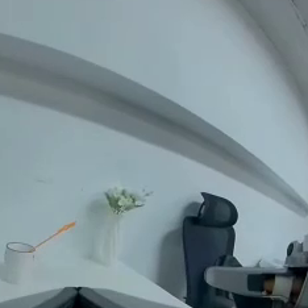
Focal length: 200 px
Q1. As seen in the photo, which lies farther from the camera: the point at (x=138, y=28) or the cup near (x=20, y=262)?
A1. The point at (x=138, y=28).

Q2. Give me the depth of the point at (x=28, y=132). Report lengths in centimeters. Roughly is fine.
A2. 60 centimeters.

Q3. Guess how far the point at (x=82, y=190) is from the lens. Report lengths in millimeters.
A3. 718 millimeters.

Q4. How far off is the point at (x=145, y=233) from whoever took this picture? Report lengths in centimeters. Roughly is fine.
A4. 90 centimeters.

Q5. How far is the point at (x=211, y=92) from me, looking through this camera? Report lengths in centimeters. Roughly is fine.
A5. 110 centimeters.

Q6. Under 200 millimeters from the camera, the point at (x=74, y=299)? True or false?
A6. True.

